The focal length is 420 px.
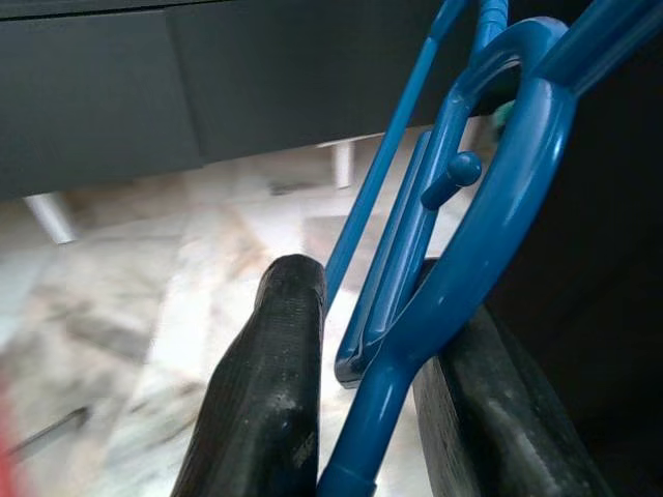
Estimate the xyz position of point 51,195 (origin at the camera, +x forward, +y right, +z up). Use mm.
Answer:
(910, -623, 118)

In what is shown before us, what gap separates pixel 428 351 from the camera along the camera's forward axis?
64mm

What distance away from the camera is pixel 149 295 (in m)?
0.905

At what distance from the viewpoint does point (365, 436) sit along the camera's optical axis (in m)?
0.064

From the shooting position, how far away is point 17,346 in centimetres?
82.6

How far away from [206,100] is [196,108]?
25 millimetres

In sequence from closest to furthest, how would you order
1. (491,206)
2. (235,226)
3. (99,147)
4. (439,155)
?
(491,206) → (439,155) → (99,147) → (235,226)

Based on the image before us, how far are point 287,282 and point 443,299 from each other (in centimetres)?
3.1

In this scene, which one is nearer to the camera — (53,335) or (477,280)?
(477,280)

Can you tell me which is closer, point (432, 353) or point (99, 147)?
point (432, 353)

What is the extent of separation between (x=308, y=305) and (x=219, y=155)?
2.846ft

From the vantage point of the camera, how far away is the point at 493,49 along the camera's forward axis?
9.1 cm

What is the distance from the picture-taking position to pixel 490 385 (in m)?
0.058

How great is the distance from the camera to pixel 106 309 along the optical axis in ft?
2.886

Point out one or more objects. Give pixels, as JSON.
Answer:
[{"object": "blue hanger", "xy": [456, 238]}]

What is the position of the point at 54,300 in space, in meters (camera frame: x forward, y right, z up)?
(0.889, -0.602, -0.112)

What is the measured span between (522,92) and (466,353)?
4.2 centimetres

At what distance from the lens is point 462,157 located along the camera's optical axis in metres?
0.088
